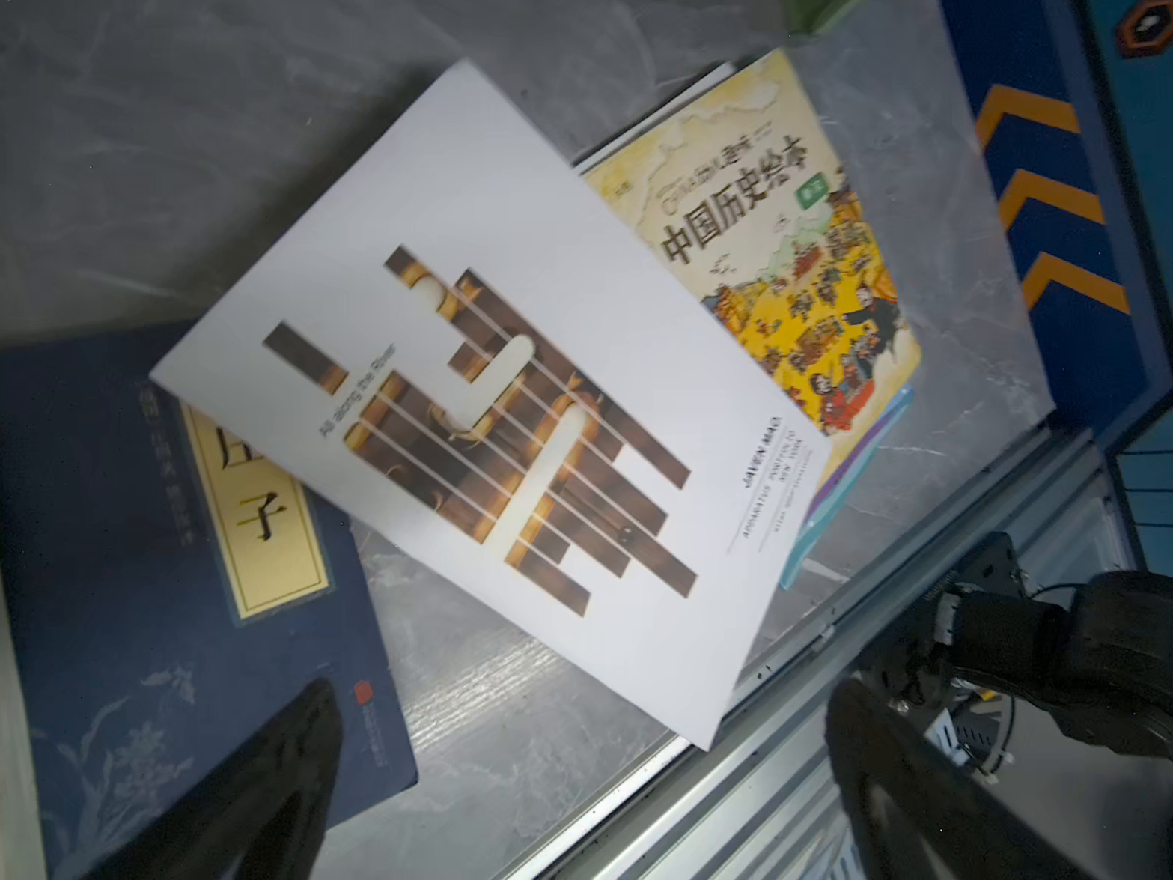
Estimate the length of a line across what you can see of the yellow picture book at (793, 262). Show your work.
Actual span ≈ 23.7 cm
Opposite edges: (680, 109), (894, 399)
Apparent span = sqrt((894 - 680)^2 + (399 - 109)^2) = 360 px
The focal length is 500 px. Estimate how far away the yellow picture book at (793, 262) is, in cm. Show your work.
Depth = focal length * actual span / apparent span = 500 * 23.7 / 360 = 32.9 cm
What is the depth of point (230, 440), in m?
0.187
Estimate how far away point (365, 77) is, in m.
0.237
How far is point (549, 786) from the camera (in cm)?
24.2
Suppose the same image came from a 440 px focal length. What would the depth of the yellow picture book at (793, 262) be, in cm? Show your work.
Depth = focal length * actual span / apparent span = 440 * 23.7 / 360 = 29.0 cm
